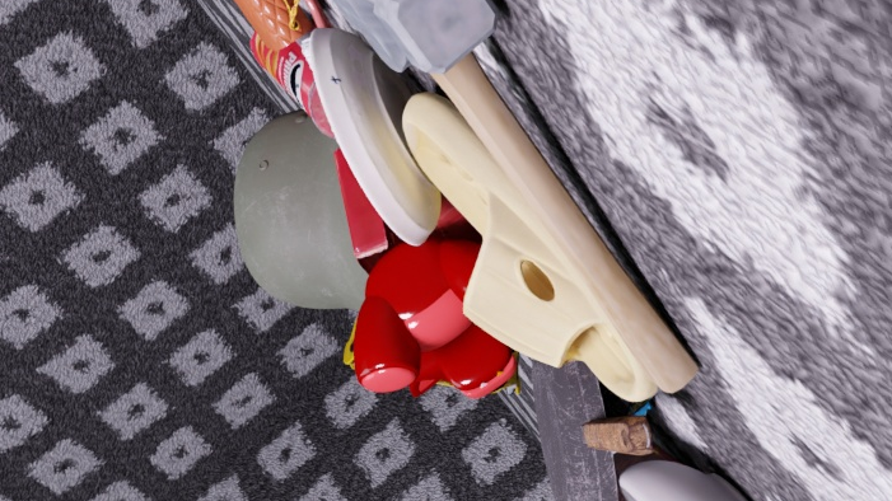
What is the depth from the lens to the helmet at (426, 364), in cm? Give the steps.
Edge pixels: (350, 336), (512, 379)
True span across the view ≈ 19.4 cm
Apparent span = √((512 − 350)² + (379 − 336)²) = 168 px
Focal length ≈ 1170 px
Distance = focal length × true span / apparent span = 1170 × 19.4 / 168 = 135.1 cm
